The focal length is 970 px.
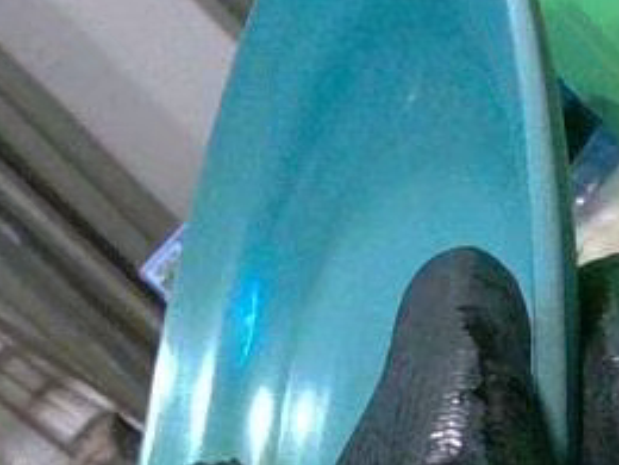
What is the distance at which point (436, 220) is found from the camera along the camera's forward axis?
0.550 ft

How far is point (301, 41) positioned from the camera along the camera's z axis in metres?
0.222

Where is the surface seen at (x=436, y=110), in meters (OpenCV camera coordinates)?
(0.023, -0.022, 0.170)

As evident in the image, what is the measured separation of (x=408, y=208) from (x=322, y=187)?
4.8 centimetres

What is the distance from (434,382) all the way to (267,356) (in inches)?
7.08

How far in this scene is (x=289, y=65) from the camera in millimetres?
231

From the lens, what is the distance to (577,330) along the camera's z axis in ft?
0.256

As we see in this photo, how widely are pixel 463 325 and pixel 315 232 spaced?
154mm

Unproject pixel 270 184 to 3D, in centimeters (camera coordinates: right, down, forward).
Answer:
(-0.9, -1.2, 25.0)

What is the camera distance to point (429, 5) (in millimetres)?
164

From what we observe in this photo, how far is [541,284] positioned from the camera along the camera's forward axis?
0.079m

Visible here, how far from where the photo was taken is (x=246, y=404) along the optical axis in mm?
258

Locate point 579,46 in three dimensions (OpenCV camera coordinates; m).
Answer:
(0.176, -0.121, 0.605)

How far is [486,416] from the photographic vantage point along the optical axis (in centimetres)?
6.9

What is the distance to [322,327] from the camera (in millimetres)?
223
